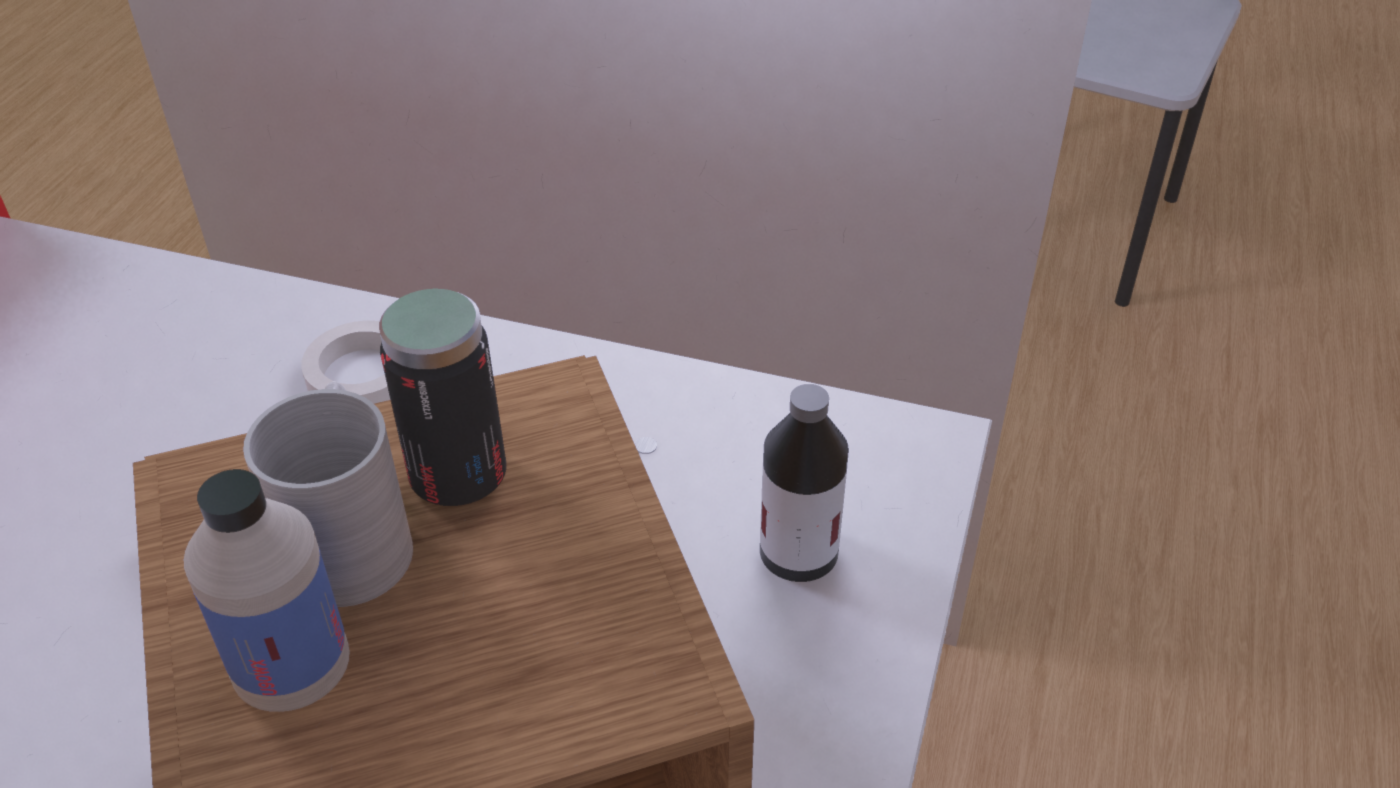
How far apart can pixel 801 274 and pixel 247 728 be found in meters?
1.046

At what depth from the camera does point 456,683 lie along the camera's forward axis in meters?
0.745

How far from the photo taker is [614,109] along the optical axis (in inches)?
61.83

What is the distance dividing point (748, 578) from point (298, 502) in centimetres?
50.4

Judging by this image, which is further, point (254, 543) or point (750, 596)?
point (750, 596)

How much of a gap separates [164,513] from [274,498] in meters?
0.152

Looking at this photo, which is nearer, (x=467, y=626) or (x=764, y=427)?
(x=467, y=626)

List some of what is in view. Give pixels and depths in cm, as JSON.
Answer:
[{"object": "coin", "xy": [646, 445], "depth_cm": 125.6}]

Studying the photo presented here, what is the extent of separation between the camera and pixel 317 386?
1284 mm

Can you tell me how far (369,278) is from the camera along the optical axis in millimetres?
1886

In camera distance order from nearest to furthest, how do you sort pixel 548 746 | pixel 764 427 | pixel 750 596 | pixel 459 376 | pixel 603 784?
1. pixel 548 746
2. pixel 459 376
3. pixel 603 784
4. pixel 750 596
5. pixel 764 427

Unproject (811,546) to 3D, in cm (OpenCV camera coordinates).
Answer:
(9.1, 12.4, 111.2)

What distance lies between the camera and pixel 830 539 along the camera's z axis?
1.118m

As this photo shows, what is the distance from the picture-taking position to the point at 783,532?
1.105 m

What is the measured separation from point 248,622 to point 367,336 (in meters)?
0.696

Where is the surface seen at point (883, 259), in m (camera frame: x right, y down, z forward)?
(0.215, -0.158, 1.599)

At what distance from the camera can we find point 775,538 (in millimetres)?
1117

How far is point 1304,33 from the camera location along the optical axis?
3359mm
